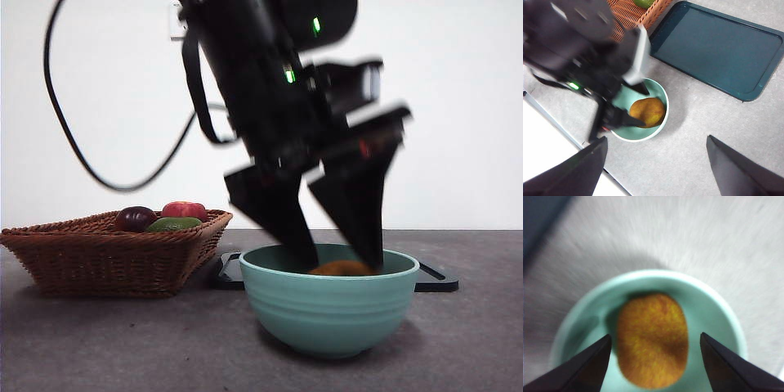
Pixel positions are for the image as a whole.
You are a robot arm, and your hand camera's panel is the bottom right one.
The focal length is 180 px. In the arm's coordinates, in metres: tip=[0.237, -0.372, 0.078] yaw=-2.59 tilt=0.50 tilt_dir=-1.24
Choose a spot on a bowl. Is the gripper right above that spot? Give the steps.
Bowl: pixel (714, 306)
Spot straight below the gripper: (657, 337)
Error right in the image ≈ 0.039 m
Error up in the image ≈ 0.021 m
Image right, in the arm's axes = (cos(yaw), sin(yaw)) = (cos(-2.59), sin(-2.59)) = (-0.852, -0.524)
Image up, in the arm's axes = (-sin(yaw), cos(yaw)) = (0.524, -0.852)
Move = error right × image right + error up × image up = 0.039 × (-0.852, -0.524) + 0.021 × (0.524, -0.852) = (-0.022, -0.038) m
Target = tip + move = (0.237, -0.372) + (-0.022, -0.038) = (0.215, -0.410) m
Distance to move = √((-0.022)² + (-0.038)²) = 0.044 m
Lined up (within 0.02 m)? 0.044 ≥ 0.02, so no
